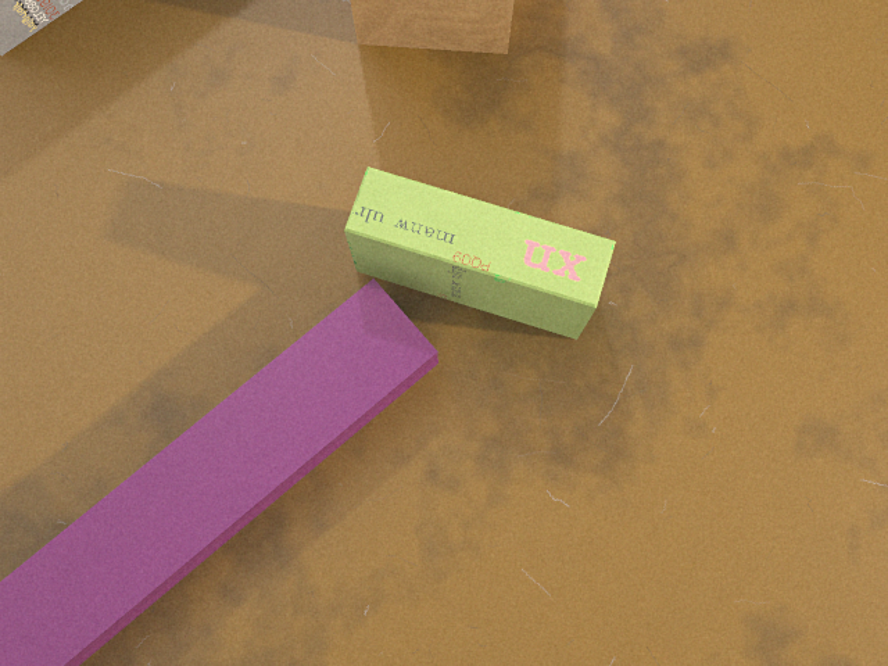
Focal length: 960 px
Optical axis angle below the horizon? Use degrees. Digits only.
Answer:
77
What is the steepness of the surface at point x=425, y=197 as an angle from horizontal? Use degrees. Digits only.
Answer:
0
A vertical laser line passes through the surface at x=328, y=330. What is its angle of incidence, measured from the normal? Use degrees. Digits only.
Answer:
0
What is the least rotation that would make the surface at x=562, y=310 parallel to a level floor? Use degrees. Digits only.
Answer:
90
